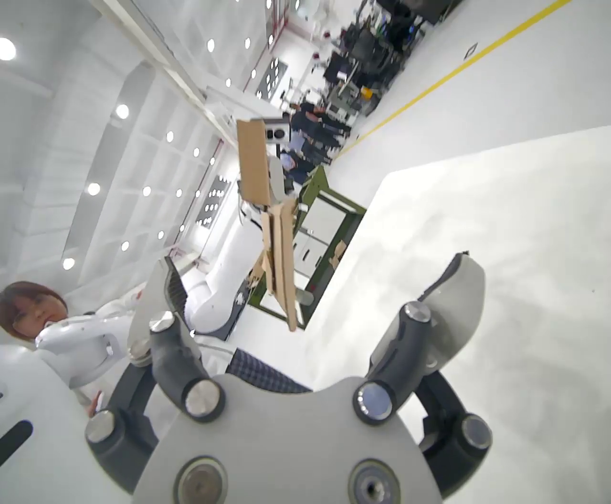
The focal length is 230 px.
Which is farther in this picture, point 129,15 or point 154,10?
point 154,10

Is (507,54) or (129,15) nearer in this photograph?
(507,54)

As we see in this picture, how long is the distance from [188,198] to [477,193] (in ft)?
22.209

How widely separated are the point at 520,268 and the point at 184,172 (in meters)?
6.418

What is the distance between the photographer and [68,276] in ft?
12.592

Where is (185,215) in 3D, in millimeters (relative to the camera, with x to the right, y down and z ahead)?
(-3203, -727, 6365)

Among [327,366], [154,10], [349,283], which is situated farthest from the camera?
[154,10]

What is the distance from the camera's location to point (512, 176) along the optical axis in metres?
0.288

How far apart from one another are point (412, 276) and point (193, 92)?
4.916 meters

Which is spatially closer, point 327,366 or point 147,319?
point 147,319

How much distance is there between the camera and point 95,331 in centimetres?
43.7

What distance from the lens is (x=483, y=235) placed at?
0.297m

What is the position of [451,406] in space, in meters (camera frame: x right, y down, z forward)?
(0.050, 0.054, 0.069)

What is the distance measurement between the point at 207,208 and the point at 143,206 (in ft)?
5.755

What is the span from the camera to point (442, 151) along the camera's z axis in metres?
1.368

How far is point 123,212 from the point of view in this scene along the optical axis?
440.9 centimetres

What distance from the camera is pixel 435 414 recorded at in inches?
2.82

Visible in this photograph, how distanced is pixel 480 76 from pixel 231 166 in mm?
5968

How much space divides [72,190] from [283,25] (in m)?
5.614

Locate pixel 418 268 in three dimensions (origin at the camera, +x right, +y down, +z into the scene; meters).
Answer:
(0.205, 0.047, 0.384)

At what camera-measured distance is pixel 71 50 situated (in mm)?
2499

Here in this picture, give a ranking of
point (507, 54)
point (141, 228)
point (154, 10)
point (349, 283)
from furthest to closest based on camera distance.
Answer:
point (141, 228) → point (154, 10) → point (507, 54) → point (349, 283)

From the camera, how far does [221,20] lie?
13.017 ft
